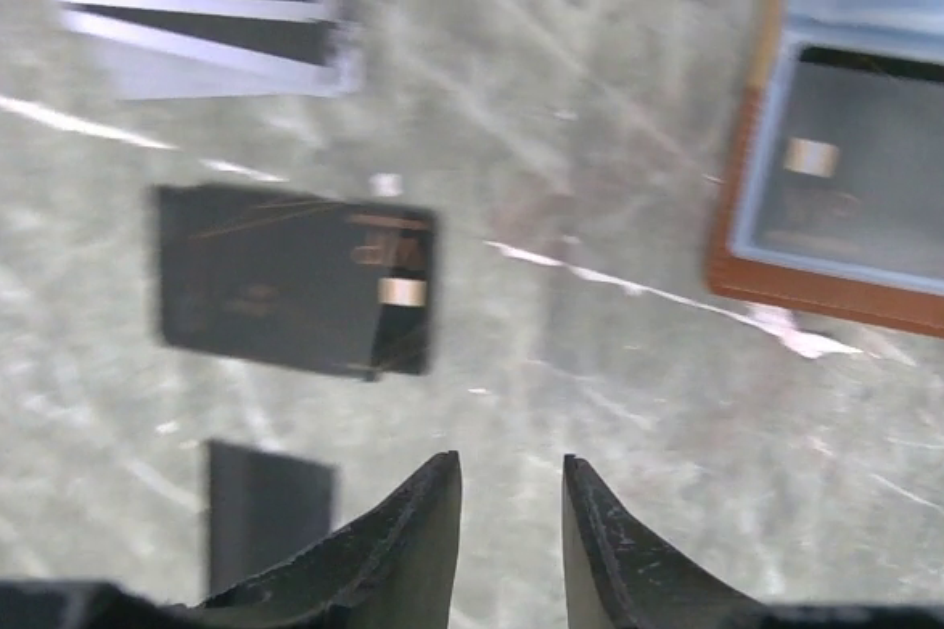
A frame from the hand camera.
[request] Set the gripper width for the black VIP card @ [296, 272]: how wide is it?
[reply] Just about 5.8 cm.
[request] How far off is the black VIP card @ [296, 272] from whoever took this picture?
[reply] The camera is 23.1 cm from the black VIP card @ [296, 272].
